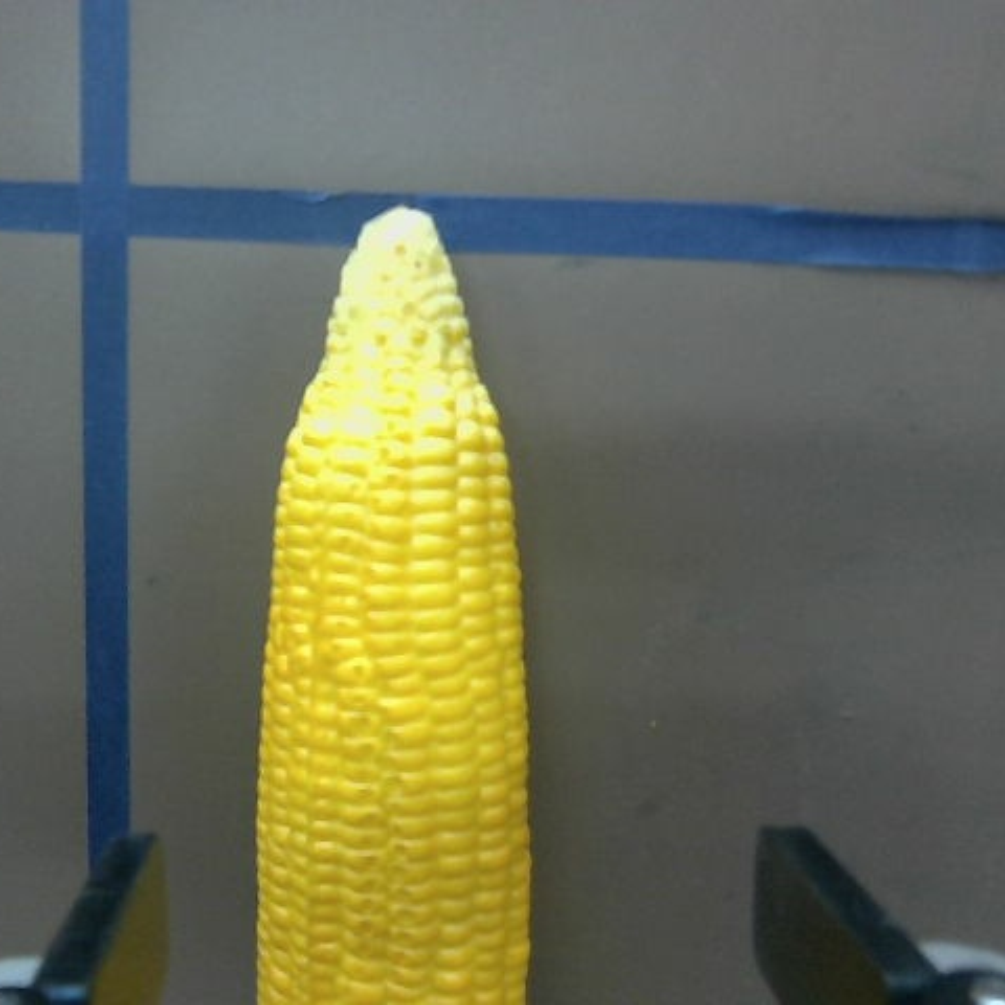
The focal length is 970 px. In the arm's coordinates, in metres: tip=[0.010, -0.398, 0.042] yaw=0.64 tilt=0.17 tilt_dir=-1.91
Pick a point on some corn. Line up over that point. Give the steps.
Corn: at (396, 712)
Going straight down, the gripper lands at: (451, 853)
Offset right in the image ≈ -0.009 m
Offset up in the image ≈ 0.025 m
Image right, in the arm's axes = (cos(yaw), sin(yaw)) = (cos(0.64), sin(0.64)) = (0.802, 0.597)
Image up, in the arm's axes = (-sin(yaw), cos(yaw)) = (-0.597, 0.802)
Move = offset right × image right + offset up × image up = -0.009 × (0.802, 0.597) + 0.025 × (-0.597, 0.802) = (-0.022, 0.015) m
Target = tip + move = (0.010, -0.398) + (-0.022, 0.015) = (-0.012, -0.383) m
Length of the move = √((-0.022)² + 0.015²) = 0.027 m
Lined up before the move (within 0.02 m)? 0.027 ≥ 0.02, so no
